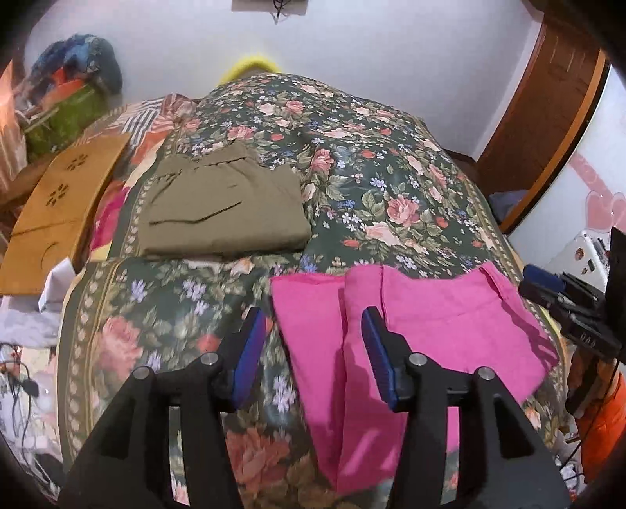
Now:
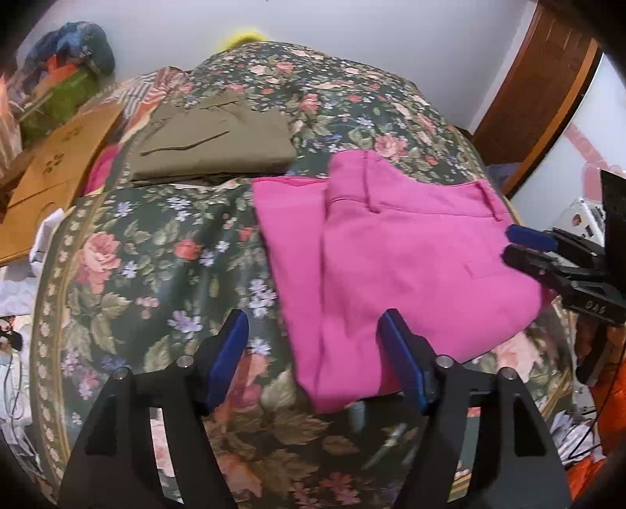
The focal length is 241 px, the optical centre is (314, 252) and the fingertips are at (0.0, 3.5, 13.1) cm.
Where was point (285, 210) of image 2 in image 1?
[303, 310]
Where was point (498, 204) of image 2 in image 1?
[503, 283]
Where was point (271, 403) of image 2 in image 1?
[294, 480]
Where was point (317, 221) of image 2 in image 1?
[335, 324]
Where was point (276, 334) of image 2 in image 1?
[297, 426]
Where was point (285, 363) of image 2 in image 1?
[306, 449]
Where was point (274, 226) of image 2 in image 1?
[293, 327]
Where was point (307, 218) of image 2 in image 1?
[325, 319]
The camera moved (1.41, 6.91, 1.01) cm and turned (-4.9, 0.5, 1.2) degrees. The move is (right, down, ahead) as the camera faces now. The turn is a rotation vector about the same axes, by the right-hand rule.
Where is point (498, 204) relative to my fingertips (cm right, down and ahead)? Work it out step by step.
Match in image 1: (503, 283)
Lens distortion: too large to triangulate
Depth by eye ≈ 19.6 cm
Right of the camera ≈ 19.4 cm
Down from the camera ≈ -5.1 cm
Offset = (right, down, depth) − fingertips = (19.4, -5.1, 19.6) − (0.0, 3.5, 13.1) = (19.4, -8.6, 6.5) cm
If I closed now, would that point be between the fingertips? no
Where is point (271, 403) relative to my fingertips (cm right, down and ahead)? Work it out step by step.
Match in image 1: (294, 480)
Lens distortion: too large to triangulate
Depth by eye ≈ 12.3 cm
Right of the camera ≈ -2.6 cm
Down from the camera ≈ 9.1 cm
Offset = (right, down, depth) − fingertips = (-2.6, 9.1, 12.3) − (0.0, 3.5, 13.1) = (-2.6, 5.6, -0.8) cm
If I closed now, would that point be between the fingertips? no
